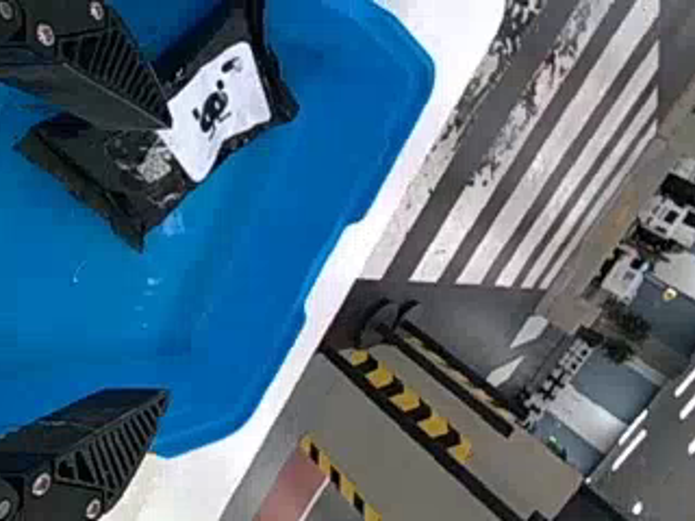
Input: Depth-wise, how much farther is the spot at (335,456) than the spot at (266,44)? Reply in plain English.
Output: Compared with the spot at (266,44), the spot at (335,456) is farther from the lens by 242.7 centimetres.
Input: Please give distance of the spot at (609,157) from the spot at (266,44). Reply in plain English.
Output: Straight-line distance, the spot at (609,157) to the spot at (266,44): 509.8 centimetres.
Input: Judging by depth only, is the spot at (11,413) nearer to the viewer than the spot at (489,302)?
Output: yep
